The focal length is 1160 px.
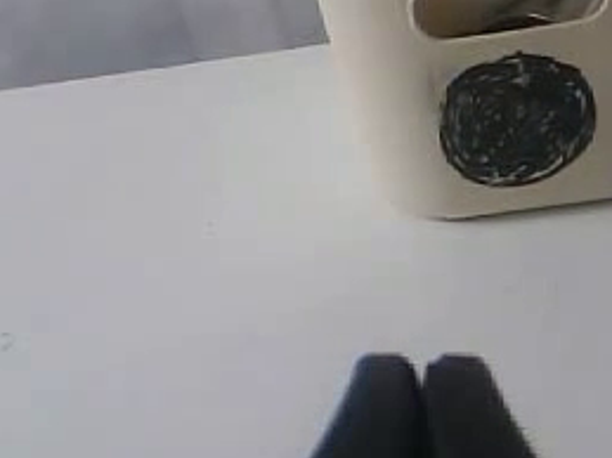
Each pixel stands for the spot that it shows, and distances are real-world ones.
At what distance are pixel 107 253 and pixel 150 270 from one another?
33mm

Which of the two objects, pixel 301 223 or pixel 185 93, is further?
pixel 185 93

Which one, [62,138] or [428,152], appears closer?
[428,152]

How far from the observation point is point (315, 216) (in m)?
0.561

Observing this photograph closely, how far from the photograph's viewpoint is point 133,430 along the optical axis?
452 mm

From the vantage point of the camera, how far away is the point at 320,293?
0.502 metres

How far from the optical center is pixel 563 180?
496 millimetres

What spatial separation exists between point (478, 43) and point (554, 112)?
0.148 ft

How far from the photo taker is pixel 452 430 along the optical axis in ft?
0.325

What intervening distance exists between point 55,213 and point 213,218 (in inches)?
3.78

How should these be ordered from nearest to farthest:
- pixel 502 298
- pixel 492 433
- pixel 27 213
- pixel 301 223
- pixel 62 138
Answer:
pixel 492 433 → pixel 502 298 → pixel 301 223 → pixel 27 213 → pixel 62 138

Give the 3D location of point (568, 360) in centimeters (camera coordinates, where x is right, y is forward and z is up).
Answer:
(9.6, 42.6, -4.8)

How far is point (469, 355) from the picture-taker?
17.24 inches

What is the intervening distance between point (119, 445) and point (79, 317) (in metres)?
0.100

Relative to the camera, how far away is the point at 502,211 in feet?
1.678

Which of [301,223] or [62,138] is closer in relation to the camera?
[301,223]

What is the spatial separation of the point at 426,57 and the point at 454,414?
0.378 meters

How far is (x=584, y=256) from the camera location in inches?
18.87

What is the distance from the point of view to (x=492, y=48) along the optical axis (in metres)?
0.462

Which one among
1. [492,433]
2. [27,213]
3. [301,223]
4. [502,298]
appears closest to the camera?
[492,433]

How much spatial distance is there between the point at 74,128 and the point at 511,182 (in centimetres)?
32.4

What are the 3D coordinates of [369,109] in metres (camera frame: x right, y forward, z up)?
(0.028, 0.503, 0.052)

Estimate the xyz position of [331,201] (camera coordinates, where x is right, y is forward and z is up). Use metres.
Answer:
(0.013, 0.571, 0.013)
